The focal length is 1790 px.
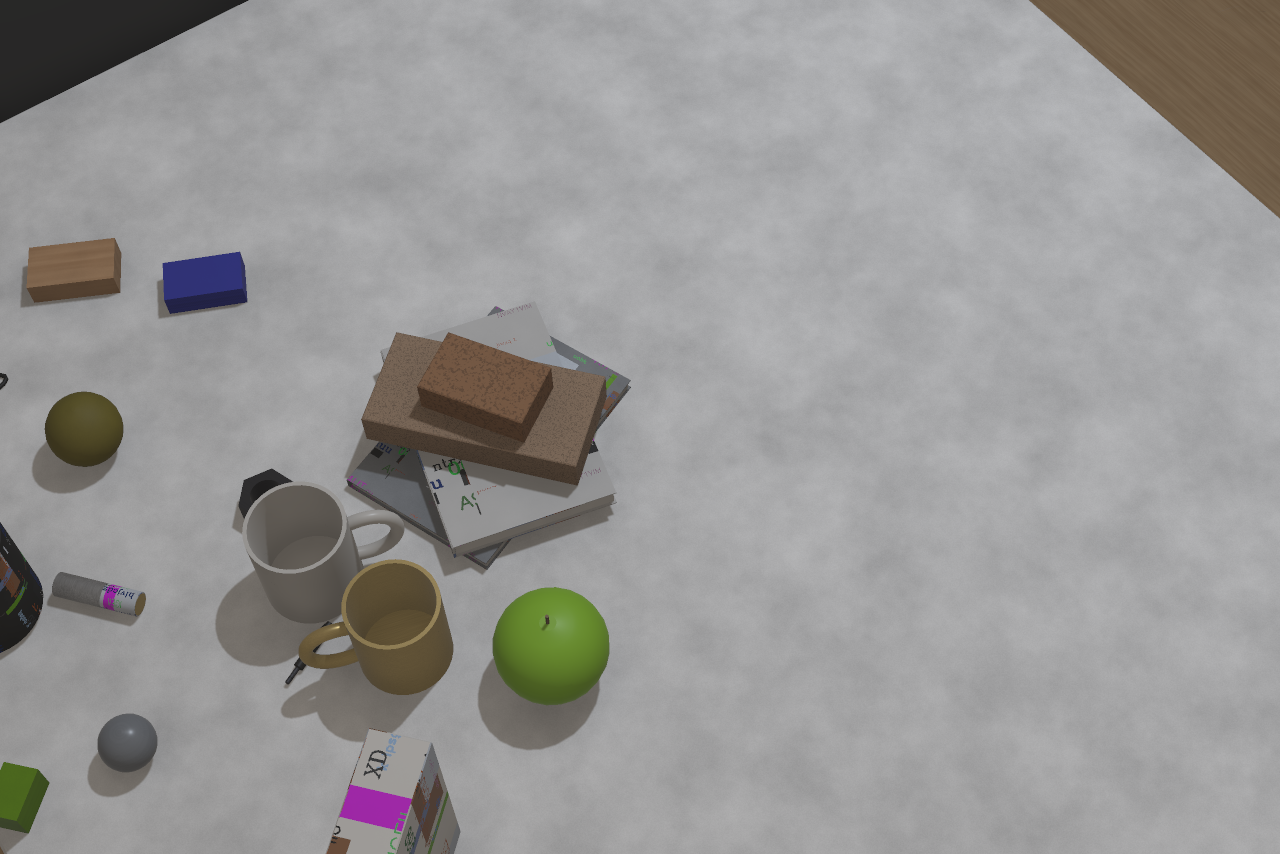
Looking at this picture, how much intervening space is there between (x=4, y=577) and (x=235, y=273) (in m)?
0.325

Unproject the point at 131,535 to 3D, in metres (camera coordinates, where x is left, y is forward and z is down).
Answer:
(0.379, 1.334, 0.081)

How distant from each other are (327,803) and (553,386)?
1.118 ft

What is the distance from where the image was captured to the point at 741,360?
1.404 metres

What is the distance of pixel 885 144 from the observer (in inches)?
59.66

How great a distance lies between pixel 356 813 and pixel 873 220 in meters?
0.683

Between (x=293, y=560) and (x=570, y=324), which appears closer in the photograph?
(x=293, y=560)

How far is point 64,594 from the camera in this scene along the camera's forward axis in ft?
4.246

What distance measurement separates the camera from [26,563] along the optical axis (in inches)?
50.23

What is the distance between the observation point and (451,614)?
1295 mm

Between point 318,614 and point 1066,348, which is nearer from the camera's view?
point 318,614

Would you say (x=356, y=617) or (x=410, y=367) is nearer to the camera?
(x=356, y=617)

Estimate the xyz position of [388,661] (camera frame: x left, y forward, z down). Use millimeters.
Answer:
(170, 1213, 159)

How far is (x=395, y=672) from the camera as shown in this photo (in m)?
1.229

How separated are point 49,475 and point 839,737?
0.626 meters

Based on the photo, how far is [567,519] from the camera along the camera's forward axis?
132.1 cm

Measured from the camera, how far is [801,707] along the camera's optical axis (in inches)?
49.28
